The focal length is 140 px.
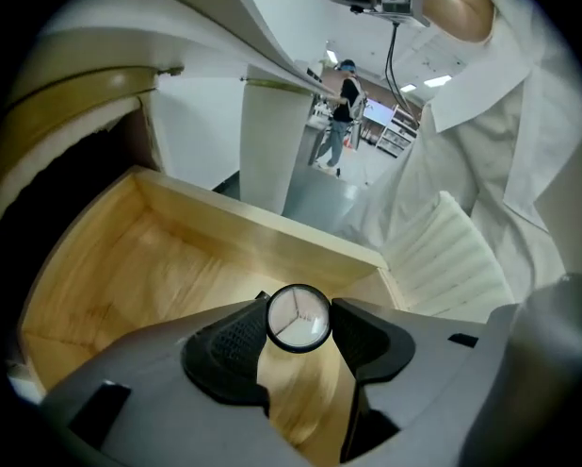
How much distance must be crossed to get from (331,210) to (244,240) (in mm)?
1115

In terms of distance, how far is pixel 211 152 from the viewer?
0.655 meters

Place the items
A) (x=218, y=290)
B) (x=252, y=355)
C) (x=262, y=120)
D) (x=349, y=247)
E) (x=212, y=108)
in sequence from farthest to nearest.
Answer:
(x=212, y=108) → (x=262, y=120) → (x=218, y=290) → (x=349, y=247) → (x=252, y=355)

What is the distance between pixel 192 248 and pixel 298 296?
0.153 metres

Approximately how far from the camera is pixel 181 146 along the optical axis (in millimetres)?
474

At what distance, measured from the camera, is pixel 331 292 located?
17.9 centimetres

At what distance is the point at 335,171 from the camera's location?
1.649 meters

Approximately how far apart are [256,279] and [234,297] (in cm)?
3.5

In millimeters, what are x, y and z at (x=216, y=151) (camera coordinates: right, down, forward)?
(-423, -459, 681)

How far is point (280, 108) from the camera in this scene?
1.271 feet

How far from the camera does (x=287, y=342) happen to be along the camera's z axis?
8.1 cm

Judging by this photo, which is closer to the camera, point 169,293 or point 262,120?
point 169,293

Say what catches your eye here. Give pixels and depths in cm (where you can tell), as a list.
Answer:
- little round makeup [298, 316]: 9.0 cm
- open wooden drawer [161, 264]

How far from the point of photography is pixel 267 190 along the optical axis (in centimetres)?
70.2

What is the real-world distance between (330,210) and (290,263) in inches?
42.91

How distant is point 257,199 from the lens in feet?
2.467

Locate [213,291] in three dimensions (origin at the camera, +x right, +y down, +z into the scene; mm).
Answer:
(-92, 68, 150)

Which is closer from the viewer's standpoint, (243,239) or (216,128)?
(243,239)
